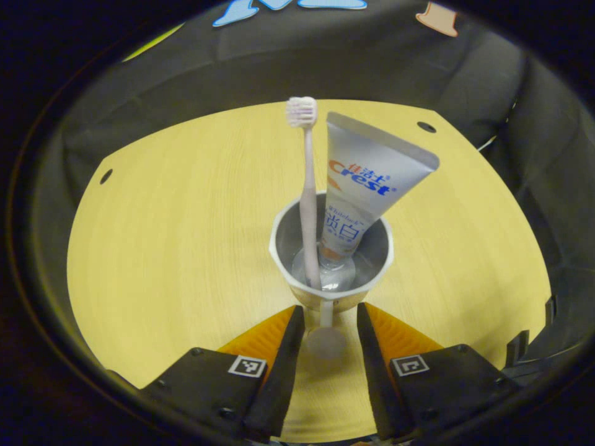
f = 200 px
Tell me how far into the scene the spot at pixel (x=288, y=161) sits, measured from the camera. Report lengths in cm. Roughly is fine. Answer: 32 cm.
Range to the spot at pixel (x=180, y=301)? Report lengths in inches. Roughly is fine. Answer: 8 in.
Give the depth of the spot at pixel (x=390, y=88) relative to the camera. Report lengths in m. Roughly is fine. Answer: 0.41 m.
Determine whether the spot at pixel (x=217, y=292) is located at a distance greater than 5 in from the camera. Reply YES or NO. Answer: YES.
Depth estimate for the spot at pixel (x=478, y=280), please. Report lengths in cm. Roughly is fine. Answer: 19 cm.
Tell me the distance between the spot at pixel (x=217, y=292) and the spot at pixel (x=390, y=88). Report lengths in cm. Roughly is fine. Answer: 69 cm.
